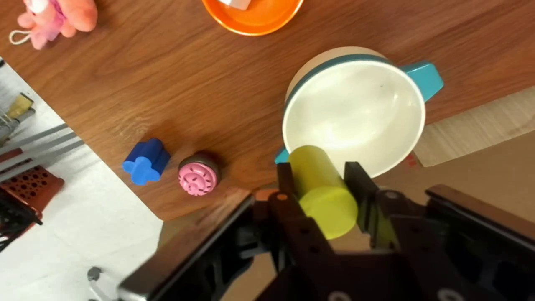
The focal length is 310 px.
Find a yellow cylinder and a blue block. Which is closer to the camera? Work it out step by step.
Yellow cylinder: at (327, 202), depth ~ 13.0 cm
Blue block: at (147, 159), depth ~ 33.5 cm
Compare the depths: 13.0 < 33.5
Closer: yellow cylinder
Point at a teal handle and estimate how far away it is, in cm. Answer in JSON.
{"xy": [420, 71], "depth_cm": 24.9}
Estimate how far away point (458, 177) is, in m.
0.305
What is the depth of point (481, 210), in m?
0.106
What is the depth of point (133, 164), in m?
0.340
